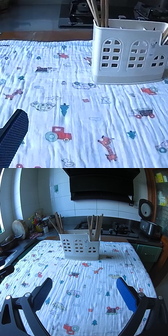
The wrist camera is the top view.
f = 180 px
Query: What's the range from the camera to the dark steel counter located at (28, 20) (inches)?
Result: 32.1
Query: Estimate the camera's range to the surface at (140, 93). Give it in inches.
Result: 15.4
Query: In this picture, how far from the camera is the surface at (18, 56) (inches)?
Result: 20.1
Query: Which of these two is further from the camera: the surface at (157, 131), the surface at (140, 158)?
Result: surface at (157, 131)
